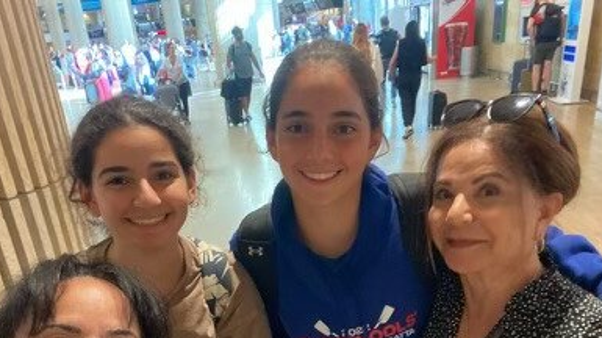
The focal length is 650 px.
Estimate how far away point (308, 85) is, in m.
0.969
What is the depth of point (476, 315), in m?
0.921
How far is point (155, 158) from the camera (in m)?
0.953
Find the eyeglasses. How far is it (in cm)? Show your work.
Location: (499, 110)
Opposite edges: (444, 110), (549, 111)
Apparent span = √((549 − 444)² + (111 − 110)²) = 105 px
Actual span ≈ 14.5 cm
Depth = focal length × actual span ÷ apparent span = 650 × 14.5 ÷ 105 = 89.8 cm
